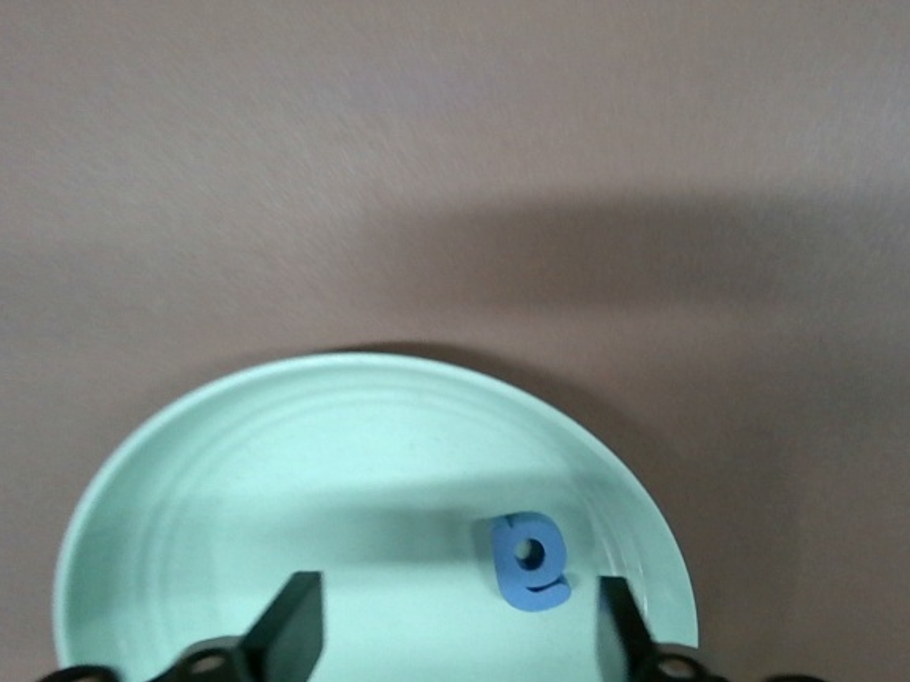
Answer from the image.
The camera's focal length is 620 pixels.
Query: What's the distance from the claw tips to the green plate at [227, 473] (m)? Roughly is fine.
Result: It measures 0.09 m.
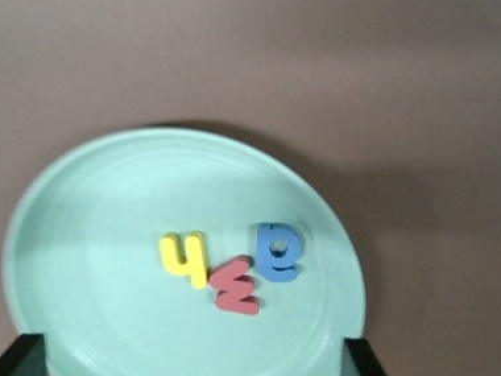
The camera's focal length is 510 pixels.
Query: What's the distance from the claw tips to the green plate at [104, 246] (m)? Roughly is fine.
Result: It measures 0.15 m.
